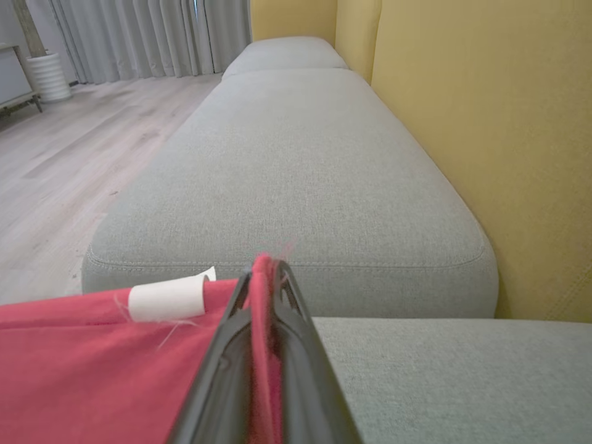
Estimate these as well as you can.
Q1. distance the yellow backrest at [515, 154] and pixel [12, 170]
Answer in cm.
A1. about 196 centimetres

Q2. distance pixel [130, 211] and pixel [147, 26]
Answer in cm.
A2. about 332 centimetres

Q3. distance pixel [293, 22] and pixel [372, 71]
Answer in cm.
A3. about 123 centimetres

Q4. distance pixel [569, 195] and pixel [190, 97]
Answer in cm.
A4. about 253 centimetres

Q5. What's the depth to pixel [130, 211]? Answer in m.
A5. about 0.41 metres

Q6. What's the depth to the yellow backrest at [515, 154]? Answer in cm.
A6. about 40 centimetres

